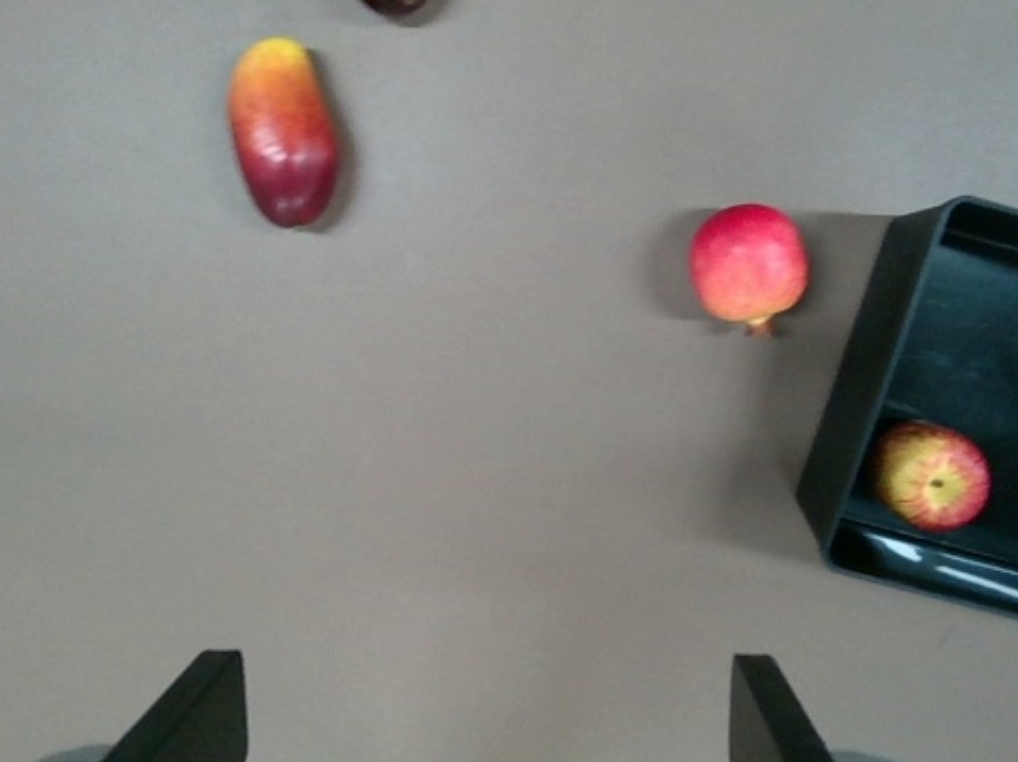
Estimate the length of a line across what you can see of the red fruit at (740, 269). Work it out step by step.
Actual size ≈ 7.4 cm
Edge pixels: (691, 269), (808, 269)
Size in the image = 808 - 691 = 117 px
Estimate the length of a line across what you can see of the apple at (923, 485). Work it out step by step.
Actual size ≈ 6.6 cm
Edge pixels: (907, 519), (952, 430)
Size in the image = √((952 - 907)² + (519 - 430)²) = 100 px
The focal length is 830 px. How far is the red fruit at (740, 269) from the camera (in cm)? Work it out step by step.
Distance = focal length · actual size / size in the image = 830 · 7.4 / 117 = 52.5 cm
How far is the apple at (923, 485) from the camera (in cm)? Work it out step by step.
Distance = focal length · actual size / size in the image = 830 · 6.6 / 100 = 54.8 cm
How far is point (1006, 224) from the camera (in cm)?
51.0
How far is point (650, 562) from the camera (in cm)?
63.1
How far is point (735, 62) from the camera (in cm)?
56.0
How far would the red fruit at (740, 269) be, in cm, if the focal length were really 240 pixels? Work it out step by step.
Distance = focal length · actual size / size in the image = 240 · 7.4 / 117 = 15.2 cm
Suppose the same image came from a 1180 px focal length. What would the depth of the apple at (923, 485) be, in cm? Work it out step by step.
Distance = focal length · actual size / size in the image = 1180 · 6.6 / 100 = 77.9 cm
